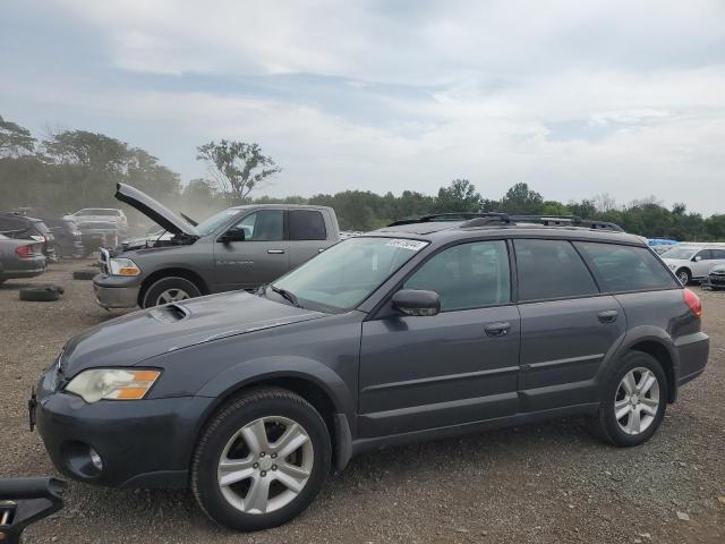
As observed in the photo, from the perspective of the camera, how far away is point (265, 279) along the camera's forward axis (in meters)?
7.80

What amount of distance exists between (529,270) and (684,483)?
1.60m

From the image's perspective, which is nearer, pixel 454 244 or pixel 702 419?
pixel 454 244

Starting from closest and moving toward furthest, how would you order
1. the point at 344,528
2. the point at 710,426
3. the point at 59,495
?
the point at 59,495 → the point at 344,528 → the point at 710,426

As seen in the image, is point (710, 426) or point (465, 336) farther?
point (710, 426)

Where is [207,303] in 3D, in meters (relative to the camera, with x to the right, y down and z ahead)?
(-1.02, 0.20, 3.70)

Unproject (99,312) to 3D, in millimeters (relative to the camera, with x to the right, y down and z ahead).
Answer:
(-4243, 648, 9070)

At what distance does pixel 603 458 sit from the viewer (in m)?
3.80

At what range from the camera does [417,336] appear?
317cm

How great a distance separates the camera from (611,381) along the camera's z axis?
3848mm

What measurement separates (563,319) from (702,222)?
64.6 metres

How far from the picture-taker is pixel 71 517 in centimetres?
286

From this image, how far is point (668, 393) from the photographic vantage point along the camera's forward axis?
13.7 ft

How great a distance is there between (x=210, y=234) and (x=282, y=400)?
5389mm

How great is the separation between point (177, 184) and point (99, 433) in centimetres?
6793

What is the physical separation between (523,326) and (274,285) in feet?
5.75

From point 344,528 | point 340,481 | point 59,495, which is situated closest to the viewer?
point 59,495

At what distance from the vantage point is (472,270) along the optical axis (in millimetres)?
3572

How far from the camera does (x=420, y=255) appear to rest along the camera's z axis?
11.2 ft

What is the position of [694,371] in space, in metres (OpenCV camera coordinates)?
(2.55, 0.76, 4.31)

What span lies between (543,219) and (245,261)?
4.56 metres

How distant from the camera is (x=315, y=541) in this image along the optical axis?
108 inches

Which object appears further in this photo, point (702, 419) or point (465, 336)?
point (702, 419)
